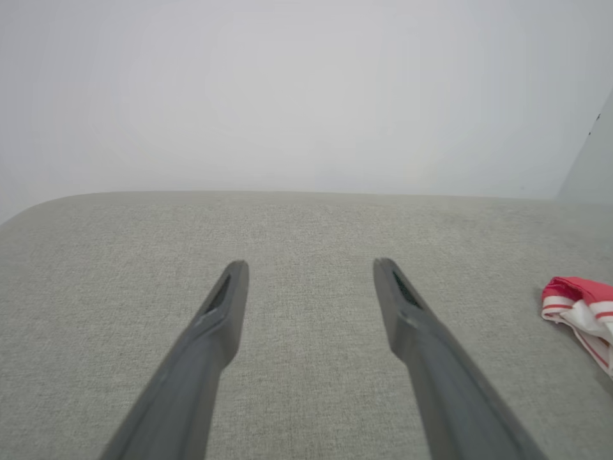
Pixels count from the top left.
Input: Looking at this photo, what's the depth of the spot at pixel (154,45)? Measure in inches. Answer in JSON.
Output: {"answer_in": 19.1}
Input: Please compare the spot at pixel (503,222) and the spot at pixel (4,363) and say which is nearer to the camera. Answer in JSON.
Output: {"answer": "spot at pixel (4,363)"}
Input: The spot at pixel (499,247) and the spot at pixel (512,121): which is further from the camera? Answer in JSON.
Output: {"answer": "spot at pixel (512,121)"}
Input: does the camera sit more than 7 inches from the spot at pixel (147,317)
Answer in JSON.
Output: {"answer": true}
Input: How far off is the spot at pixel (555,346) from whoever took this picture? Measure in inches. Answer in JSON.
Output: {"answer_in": 9.5}
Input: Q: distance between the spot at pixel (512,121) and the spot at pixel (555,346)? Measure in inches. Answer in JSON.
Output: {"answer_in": 21.5}
